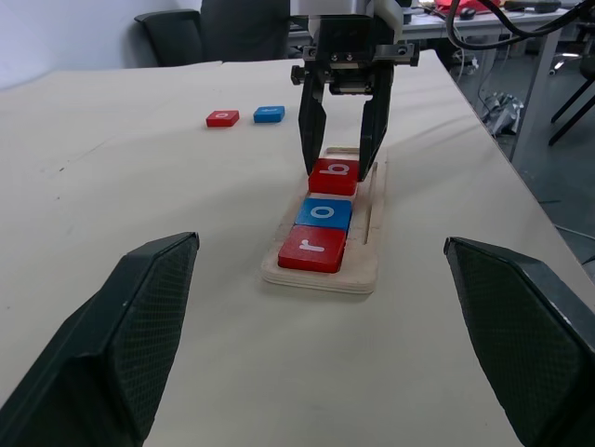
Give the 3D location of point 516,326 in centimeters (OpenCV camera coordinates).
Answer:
(4.3, 2.0, 7.1)

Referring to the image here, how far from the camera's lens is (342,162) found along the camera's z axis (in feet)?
0.900

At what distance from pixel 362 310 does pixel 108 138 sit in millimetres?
373

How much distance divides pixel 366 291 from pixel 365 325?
0.77 inches

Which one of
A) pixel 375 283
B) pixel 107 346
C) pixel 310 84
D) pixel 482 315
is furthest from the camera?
pixel 310 84

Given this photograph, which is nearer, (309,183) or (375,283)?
(375,283)

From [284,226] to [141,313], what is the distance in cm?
17.0

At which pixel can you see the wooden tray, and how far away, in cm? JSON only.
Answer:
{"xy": [371, 238], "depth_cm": 21.3}

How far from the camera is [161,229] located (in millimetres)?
246

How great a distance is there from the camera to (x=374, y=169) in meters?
0.286

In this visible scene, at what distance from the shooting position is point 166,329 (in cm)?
7.7

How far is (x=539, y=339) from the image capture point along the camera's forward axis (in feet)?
0.213

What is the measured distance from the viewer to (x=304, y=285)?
0.621 feet

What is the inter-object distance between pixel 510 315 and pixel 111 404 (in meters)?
0.076

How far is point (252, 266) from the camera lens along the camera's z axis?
0.213 m

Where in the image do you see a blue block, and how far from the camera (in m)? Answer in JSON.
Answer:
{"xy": [270, 114], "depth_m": 0.411}

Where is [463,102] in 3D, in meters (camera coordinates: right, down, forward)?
(0.201, -0.148, 0.436)

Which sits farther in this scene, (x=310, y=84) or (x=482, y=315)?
(x=310, y=84)

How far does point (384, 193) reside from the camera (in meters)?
0.264
